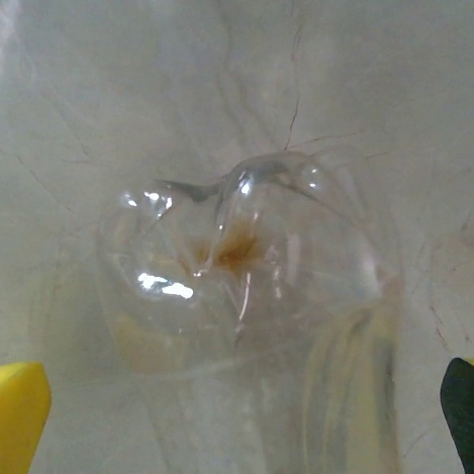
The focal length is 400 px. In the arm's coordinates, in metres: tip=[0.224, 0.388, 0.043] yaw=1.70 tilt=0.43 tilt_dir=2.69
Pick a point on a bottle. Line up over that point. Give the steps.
Bottle: pixel (250, 286)
Spot straight below the gripper: (223, 341)
Offset right in the image ≈ 0.008 m
Offset up in the image ≈ 0.016 m
Image right, in the arm's axes = (cos(yaw), sin(yaw)) = (cos(1.70), sin(1.70)) = (-0.129, 0.992)
Image up, in the arm's axes = (-sin(yaw), cos(yaw)) = (-0.992, -0.129)
Move = offset right * image right + offset up * image up = 0.008 * (-0.129, 0.992) + 0.016 * (-0.992, -0.129) = (-0.017, 0.006) m
New position = tip + move = (0.224, 0.388) + (-0.017, 0.006) = (0.207, 0.394) m
Distance to move = sqrt((-0.017)^2 + 0.006^2) = 0.018 m
Already lined up (within 0.02 m)? 0.018 < 0.02, so yes
